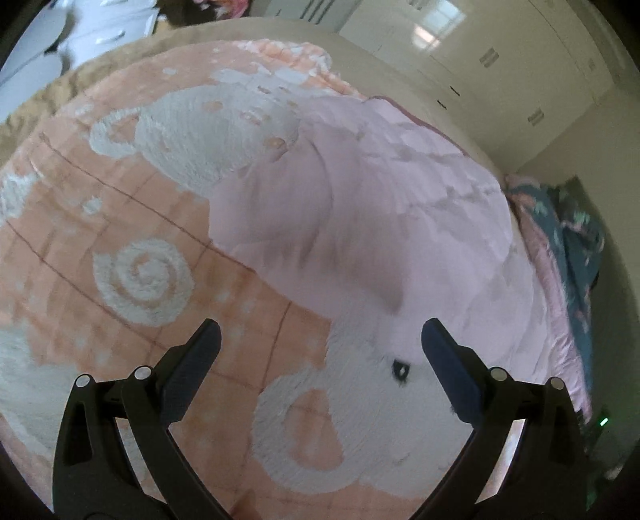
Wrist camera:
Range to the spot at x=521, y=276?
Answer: The camera is 20.1 centimetres from the spot at x=521, y=276.
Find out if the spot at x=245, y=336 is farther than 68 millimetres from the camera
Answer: yes
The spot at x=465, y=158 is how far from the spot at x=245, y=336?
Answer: Roughly 31.2 centimetres.
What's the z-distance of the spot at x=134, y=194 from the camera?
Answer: It's roughly 14.5 centimetres from the lens.
